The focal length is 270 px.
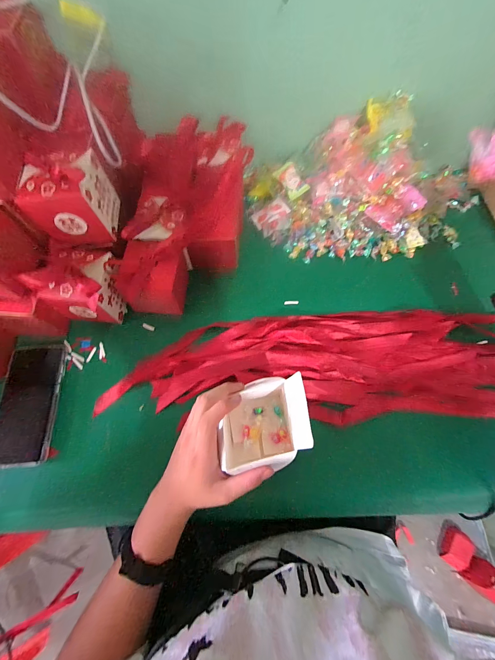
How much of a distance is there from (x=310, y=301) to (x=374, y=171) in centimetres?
24.1

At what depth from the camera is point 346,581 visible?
286 millimetres

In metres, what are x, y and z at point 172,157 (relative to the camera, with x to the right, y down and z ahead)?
(-0.131, -0.300, 0.467)

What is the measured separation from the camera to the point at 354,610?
24.7 cm

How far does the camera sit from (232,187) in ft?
1.434

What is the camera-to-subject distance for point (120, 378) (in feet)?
1.381

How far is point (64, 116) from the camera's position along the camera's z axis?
1.225 ft

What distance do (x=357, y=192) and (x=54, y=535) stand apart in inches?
47.67

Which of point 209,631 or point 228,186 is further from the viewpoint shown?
point 228,186

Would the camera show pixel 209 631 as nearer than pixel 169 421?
Yes

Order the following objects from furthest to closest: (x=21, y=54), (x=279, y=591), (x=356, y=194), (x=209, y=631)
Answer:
(x=356, y=194) > (x=21, y=54) > (x=279, y=591) > (x=209, y=631)

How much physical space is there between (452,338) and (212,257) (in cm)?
39.4

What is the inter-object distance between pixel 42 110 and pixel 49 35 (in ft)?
0.347

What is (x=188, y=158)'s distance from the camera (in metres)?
0.470

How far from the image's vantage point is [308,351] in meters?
0.408

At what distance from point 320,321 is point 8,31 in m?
0.547

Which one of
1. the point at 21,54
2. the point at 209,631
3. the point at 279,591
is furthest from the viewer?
the point at 21,54

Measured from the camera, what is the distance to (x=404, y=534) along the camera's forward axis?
97.4cm

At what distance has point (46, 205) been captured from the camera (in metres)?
0.338

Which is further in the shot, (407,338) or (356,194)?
(356,194)

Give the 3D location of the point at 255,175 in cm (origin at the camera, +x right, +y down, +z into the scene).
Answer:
(1.7, -32.6, 56.6)

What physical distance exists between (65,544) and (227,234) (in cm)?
105.7

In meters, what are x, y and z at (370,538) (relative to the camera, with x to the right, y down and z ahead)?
(0.193, 0.328, 0.420)
